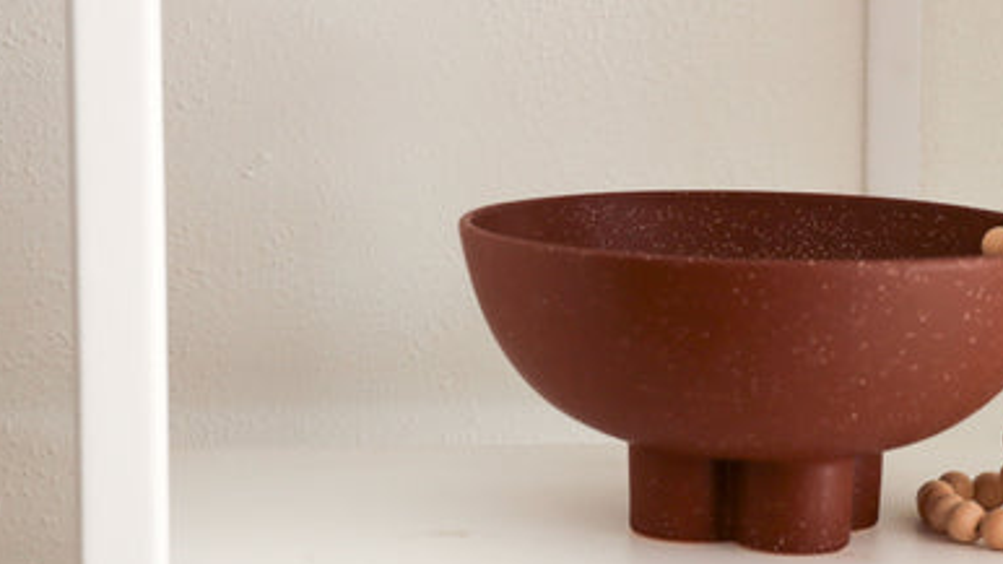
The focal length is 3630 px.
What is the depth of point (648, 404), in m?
1.44
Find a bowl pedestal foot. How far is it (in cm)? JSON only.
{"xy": [754, 500], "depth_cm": 148.7}
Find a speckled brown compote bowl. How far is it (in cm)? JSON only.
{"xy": [760, 339], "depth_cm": 142.0}
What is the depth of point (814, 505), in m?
1.48
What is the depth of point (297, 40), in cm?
181.1
